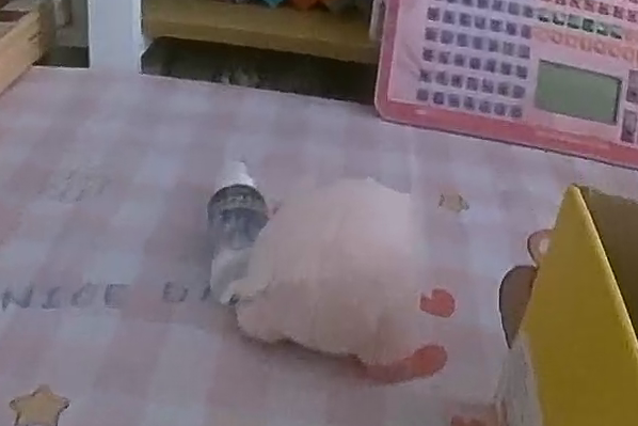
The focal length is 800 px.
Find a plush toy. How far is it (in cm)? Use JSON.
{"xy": [337, 264], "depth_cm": 33.7}
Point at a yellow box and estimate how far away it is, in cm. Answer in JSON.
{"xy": [609, 331], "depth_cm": 23.0}
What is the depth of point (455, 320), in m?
0.41
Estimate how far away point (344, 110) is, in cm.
59.7
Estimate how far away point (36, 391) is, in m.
0.35
